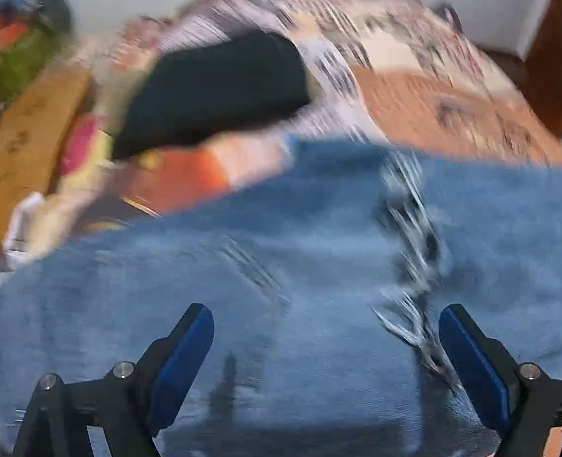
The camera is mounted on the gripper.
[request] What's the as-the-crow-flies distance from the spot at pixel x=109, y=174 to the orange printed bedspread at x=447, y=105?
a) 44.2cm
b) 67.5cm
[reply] a
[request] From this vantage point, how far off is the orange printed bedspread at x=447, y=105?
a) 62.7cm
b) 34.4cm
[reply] b
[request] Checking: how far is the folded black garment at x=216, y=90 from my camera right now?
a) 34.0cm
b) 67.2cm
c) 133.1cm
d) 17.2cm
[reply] a
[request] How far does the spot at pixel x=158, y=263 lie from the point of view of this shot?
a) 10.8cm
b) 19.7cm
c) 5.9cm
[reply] b
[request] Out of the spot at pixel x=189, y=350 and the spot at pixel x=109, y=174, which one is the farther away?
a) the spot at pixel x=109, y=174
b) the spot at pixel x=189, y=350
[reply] a
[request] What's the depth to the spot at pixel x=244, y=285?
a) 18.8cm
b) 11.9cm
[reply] a
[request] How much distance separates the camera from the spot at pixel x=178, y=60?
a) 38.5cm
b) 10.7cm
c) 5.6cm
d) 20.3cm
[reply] a
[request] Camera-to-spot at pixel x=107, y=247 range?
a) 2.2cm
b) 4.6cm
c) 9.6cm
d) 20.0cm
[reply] d
